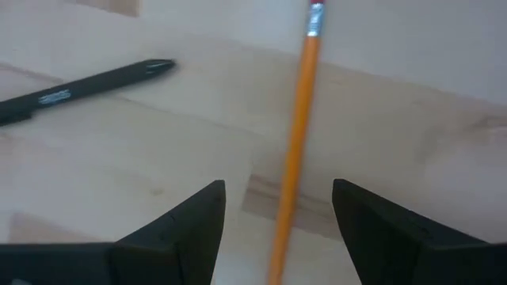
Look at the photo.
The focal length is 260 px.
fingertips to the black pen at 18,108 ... left 15cm, up 2cm and forward 5cm
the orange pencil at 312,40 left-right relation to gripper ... right
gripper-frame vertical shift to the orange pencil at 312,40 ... up 6cm
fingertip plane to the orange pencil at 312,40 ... 3cm
